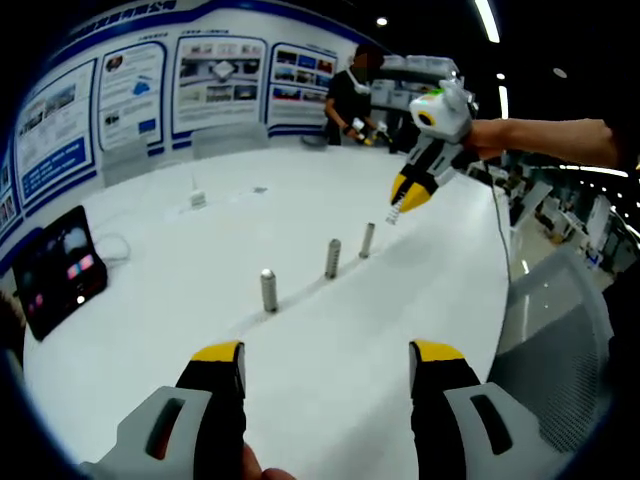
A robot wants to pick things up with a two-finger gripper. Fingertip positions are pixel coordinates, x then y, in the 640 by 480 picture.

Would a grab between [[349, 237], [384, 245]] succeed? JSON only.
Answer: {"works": true}

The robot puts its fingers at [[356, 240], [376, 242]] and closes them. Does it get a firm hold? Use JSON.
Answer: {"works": true}

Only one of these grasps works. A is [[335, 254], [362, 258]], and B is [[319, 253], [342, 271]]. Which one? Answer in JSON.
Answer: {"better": "B", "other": "finger_hits_object"}

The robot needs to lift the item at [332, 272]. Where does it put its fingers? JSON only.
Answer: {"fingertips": [[314, 262], [348, 259]]}

